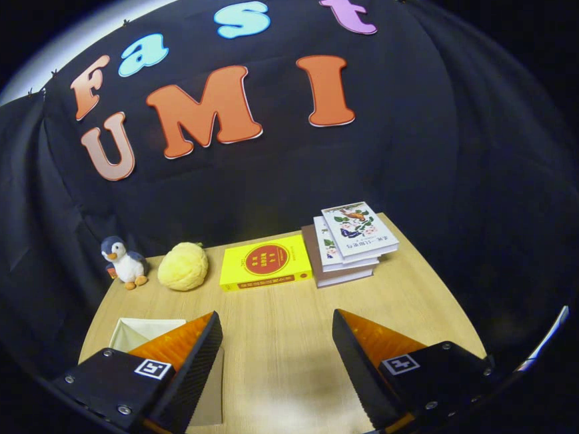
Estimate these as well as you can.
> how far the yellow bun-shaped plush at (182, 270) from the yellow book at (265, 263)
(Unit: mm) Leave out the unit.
245
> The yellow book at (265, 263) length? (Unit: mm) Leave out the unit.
260
